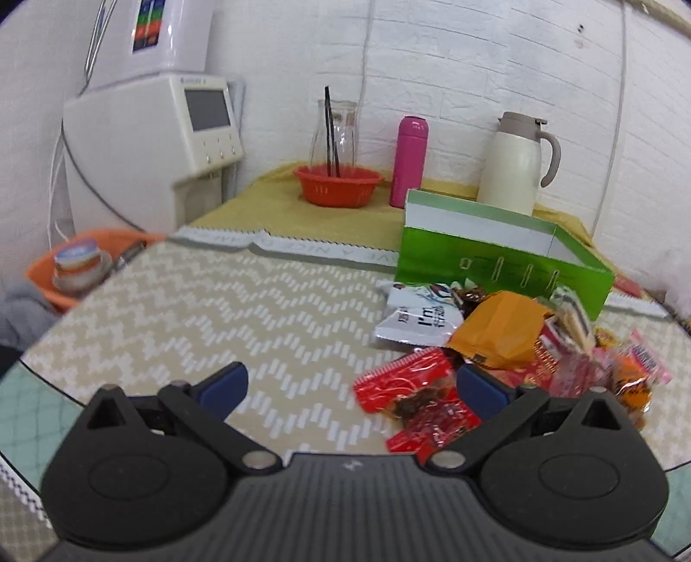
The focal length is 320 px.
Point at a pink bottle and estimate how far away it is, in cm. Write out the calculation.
Location: (408, 160)
Edges: (394, 160), (424, 164)
Apparent size = √((424 - 394)² + (164 - 160)²) = 30 px
True size ≈ 6.3 cm
Distance from the camera = focal length · true size / apparent size = 320 · 6.3 / 30 = 67.2 cm
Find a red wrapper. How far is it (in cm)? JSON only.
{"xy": [404, 380], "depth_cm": 21.3}
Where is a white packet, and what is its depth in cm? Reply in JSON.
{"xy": [416, 317], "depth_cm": 26.0}
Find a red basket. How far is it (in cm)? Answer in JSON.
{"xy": [339, 186], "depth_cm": 57.3}
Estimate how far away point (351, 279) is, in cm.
36.4
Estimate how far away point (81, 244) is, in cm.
50.4
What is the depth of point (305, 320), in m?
0.289
